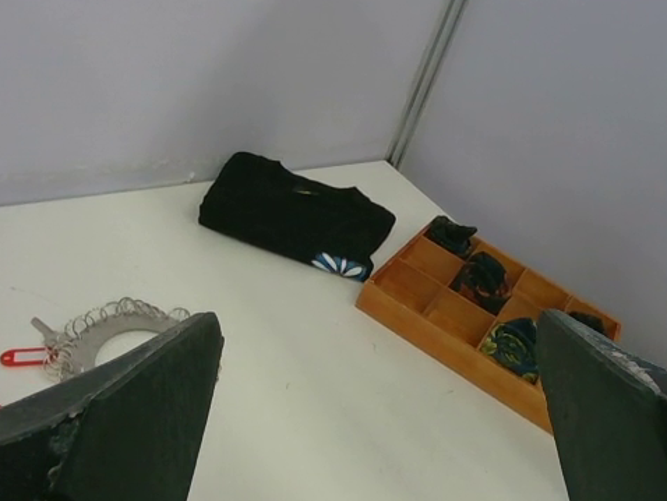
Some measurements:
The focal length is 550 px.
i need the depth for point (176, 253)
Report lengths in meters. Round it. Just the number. 0.74
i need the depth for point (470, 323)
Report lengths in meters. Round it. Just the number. 0.76
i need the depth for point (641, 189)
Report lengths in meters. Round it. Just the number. 0.80
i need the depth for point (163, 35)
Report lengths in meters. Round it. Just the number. 0.72
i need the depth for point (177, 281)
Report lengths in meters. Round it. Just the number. 0.70
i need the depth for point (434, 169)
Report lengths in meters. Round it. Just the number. 1.11
